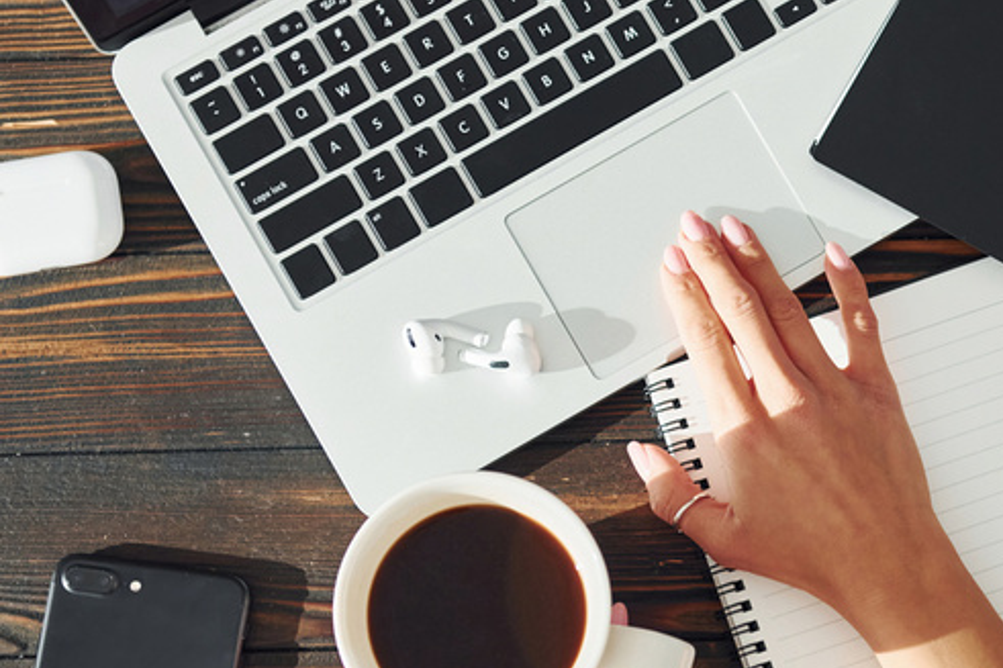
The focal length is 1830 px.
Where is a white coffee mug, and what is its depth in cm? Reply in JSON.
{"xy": [595, 640], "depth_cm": 63.2}
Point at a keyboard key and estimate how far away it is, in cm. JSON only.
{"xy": [572, 123], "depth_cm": 70.7}
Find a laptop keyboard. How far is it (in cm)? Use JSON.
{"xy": [530, 27], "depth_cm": 70.8}
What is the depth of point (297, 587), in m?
0.731
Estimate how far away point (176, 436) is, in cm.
73.8
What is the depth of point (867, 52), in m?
0.718
